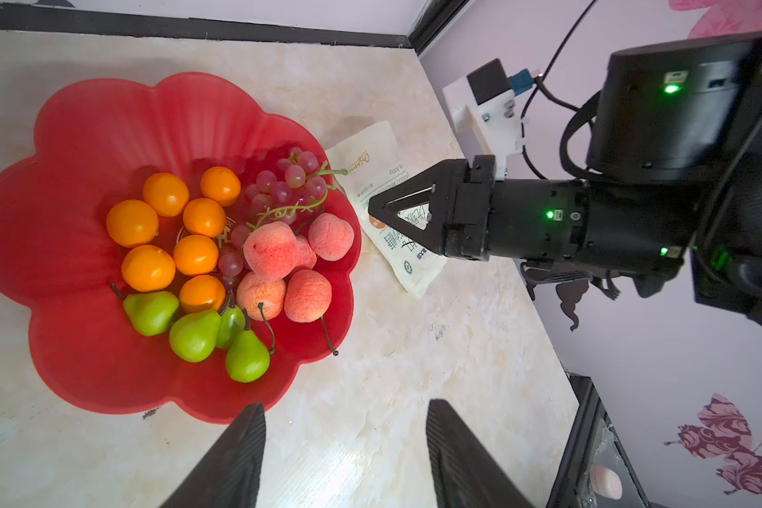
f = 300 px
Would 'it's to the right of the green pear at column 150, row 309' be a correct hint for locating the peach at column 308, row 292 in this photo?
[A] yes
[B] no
A
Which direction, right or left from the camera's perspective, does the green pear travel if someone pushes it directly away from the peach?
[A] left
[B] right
A
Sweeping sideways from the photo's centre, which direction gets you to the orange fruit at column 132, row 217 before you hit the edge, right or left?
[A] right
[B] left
B
